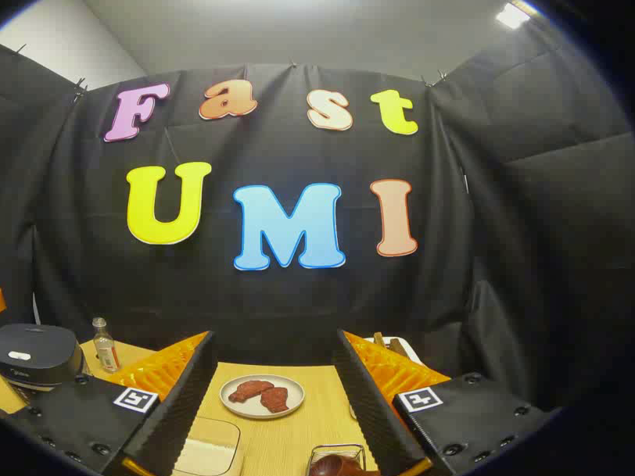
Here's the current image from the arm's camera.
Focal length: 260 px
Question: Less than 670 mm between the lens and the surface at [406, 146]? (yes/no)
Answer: No

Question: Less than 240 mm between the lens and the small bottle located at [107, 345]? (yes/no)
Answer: No

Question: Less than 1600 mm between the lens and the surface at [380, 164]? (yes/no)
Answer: Yes

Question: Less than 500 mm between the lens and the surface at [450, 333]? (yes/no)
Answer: No

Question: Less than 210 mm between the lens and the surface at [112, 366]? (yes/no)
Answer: No

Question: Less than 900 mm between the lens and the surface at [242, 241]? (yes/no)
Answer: Yes

